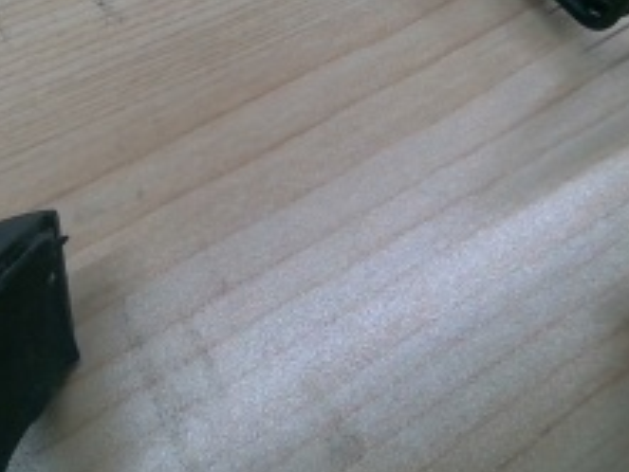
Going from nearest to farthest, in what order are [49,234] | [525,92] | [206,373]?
1. [49,234]
2. [206,373]
3. [525,92]

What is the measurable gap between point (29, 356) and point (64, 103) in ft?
0.199

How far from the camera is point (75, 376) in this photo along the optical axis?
0.318 feet

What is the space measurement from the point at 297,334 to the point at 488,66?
65 millimetres

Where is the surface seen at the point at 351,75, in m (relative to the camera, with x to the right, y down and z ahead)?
(0.007, -0.032, 0.121)

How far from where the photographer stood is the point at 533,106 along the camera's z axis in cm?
11.8

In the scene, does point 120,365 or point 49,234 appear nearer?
point 49,234

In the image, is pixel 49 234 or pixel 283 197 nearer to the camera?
pixel 49 234

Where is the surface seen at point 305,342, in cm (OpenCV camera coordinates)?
(-0.1, 1.7, 10.0)

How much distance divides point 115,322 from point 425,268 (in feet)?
0.170

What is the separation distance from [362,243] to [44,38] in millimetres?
79

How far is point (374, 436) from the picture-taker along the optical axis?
3.71 inches

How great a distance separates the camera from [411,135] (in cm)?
11.5

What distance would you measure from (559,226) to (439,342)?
0.030 meters

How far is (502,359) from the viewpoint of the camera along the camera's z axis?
0.099m

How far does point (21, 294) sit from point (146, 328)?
1.20 inches

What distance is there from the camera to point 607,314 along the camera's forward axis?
0.102 meters

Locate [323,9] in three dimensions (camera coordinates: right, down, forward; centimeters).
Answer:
(0.2, -4.8, 12.7)

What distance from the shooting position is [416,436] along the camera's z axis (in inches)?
3.71

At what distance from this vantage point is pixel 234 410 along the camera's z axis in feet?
0.313

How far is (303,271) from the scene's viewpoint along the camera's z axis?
4.10 inches

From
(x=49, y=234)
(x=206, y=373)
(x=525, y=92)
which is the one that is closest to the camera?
(x=49, y=234)

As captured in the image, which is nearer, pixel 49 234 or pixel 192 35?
pixel 49 234
